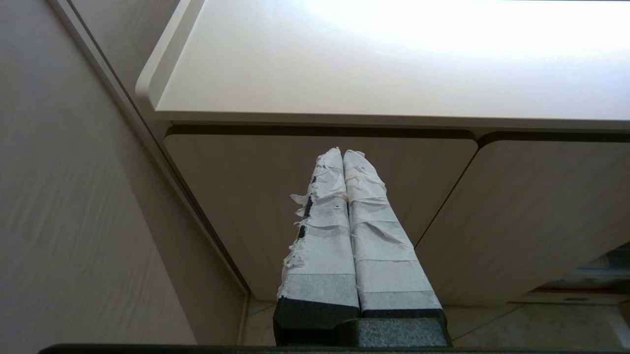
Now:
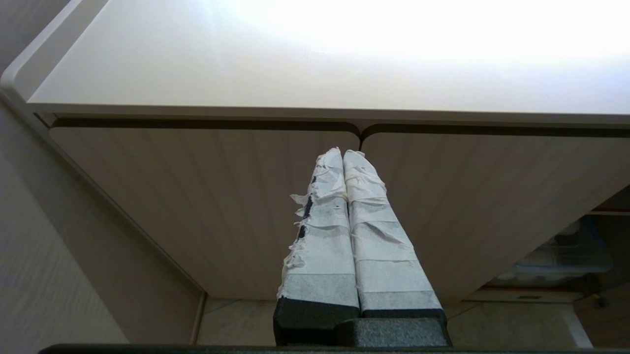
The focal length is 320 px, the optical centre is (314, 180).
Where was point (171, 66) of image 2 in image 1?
[288, 73]
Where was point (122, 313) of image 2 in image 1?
[194, 318]
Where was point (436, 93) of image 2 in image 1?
[559, 101]
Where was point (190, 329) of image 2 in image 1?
[237, 331]
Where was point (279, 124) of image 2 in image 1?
[399, 132]
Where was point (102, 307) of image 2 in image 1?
[181, 311]
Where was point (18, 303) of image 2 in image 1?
[128, 309]
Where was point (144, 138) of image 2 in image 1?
[259, 145]
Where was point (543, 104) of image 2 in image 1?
out of view
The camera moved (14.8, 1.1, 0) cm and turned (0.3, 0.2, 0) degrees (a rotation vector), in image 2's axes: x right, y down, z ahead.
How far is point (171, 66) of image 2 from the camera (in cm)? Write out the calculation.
Match in image 1: (288, 73)
Lens distortion: small
Corrected for the turn = (288, 73) rotated by (-0.3, -0.2, 0) degrees = (287, 75)
Parallax in x = 287 − 171 = 116 px
Pixels from centre = 287 − 314 = -27 px
Depth = (focal length × move right − pixels from centre × move ahead) / parallax = (320 × 14.8 − (-27) × 0) / 116 = (4736 − 0) / 116 = 4736 / 116 = 40.8 cm
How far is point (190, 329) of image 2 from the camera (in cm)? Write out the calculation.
Match in image 1: (237, 331)
Lens distortion: small
Corrected for the turn = (237, 331) rotated by (-0.3, -0.2, 0) degrees = (236, 333)
Parallax in x = 236 − 190 = 46 px
Pixels from centre = 236 − 314 = -78 px
Depth = (focal length × move right − pixels from centre × move ahead) / parallax = (320 × 14.8 − (-78) × 0) / 46 = (4736 − 0) / 46 = 4736 / 46 = 103.0 cm
